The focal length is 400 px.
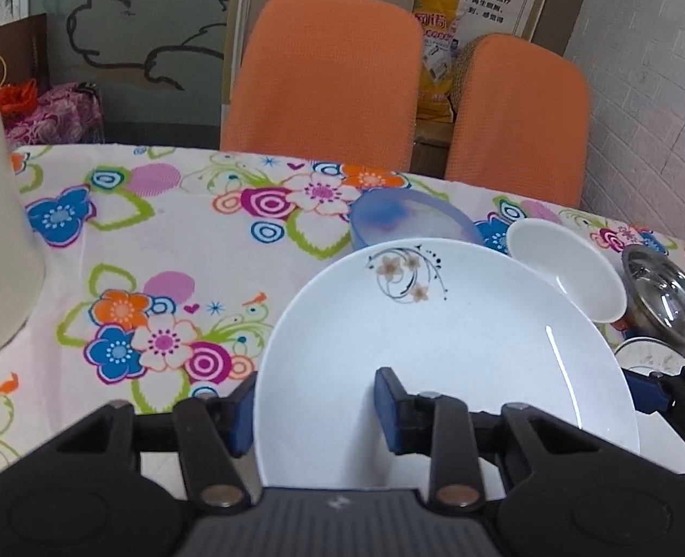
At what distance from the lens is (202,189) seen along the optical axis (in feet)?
1.10

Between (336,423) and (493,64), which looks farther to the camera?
(493,64)

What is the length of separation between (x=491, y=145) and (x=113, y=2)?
1.26 metres

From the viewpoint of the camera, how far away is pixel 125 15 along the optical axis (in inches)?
38.44

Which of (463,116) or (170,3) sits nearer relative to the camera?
(463,116)

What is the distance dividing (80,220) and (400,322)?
27.0cm

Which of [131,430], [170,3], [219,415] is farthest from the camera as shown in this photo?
[170,3]

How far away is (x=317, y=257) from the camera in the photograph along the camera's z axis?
30.0 centimetres

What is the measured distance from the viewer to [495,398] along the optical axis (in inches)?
6.69

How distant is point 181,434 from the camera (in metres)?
0.08

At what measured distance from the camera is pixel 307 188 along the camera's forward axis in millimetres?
364

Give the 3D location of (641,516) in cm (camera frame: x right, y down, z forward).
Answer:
(4.9, 3.9, 4.3)

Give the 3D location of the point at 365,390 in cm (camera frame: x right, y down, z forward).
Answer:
(0.9, 4.6, 16.1)

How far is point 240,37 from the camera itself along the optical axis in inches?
39.57

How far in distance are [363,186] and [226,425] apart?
12.41 inches

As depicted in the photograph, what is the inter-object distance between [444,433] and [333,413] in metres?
0.07

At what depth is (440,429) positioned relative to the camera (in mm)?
86

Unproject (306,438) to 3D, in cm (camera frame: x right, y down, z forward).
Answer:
(-1.3, 5.8, 13.7)

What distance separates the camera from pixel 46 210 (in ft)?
0.92

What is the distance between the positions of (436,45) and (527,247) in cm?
94.4

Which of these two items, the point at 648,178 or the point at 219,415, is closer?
the point at 219,415

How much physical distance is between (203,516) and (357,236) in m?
0.22

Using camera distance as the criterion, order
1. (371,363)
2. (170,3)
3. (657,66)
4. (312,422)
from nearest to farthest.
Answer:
(312,422) → (371,363) → (657,66) → (170,3)
